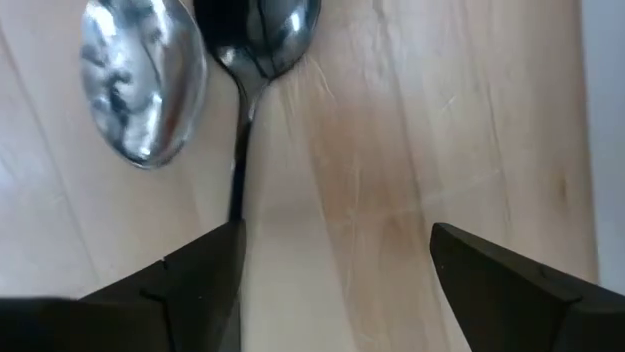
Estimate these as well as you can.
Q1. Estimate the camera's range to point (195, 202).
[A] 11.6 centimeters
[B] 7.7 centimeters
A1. [A] 11.6 centimeters

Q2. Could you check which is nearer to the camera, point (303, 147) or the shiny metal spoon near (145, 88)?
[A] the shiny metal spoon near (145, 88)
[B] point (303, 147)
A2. [A] the shiny metal spoon near (145, 88)

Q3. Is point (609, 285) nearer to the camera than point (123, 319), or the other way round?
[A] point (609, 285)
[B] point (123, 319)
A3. [B] point (123, 319)

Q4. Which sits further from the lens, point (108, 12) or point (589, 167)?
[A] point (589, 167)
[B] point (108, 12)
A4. [A] point (589, 167)

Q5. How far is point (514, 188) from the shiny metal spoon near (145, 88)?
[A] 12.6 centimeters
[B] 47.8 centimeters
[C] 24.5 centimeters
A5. [A] 12.6 centimeters

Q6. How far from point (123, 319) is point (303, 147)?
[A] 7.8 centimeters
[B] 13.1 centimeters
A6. [A] 7.8 centimeters

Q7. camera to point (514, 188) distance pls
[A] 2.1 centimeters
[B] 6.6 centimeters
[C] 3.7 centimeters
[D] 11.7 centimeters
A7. [D] 11.7 centimeters

